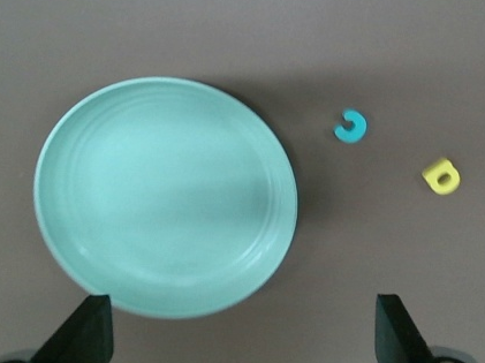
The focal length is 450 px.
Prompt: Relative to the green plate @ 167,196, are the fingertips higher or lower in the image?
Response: In the image, the fingertips appear lower than the green plate @ 167,196.

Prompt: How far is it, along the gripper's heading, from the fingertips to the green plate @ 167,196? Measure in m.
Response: Estimated 0.194m.

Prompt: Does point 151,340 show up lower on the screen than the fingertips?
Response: Yes.

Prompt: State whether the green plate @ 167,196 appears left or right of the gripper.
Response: Left, as far as I can tell.

